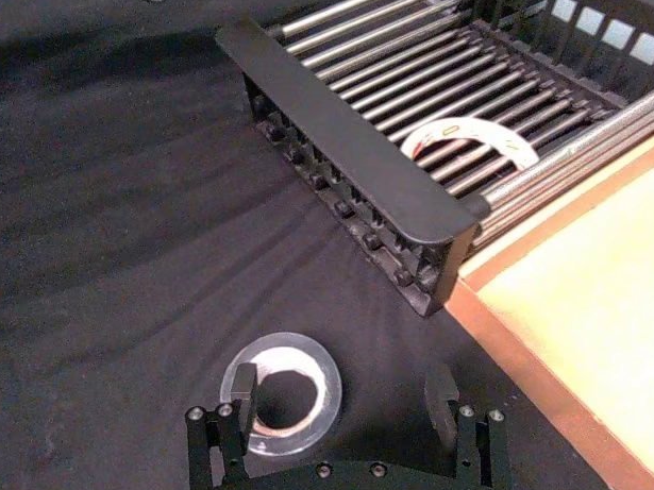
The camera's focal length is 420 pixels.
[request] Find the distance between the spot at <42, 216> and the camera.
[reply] ~313 mm
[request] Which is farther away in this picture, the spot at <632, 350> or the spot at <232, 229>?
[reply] the spot at <232, 229>
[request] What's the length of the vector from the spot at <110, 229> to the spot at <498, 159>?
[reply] ~280 mm
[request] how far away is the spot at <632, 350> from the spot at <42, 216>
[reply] ~398 mm
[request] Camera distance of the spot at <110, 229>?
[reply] ~301 mm
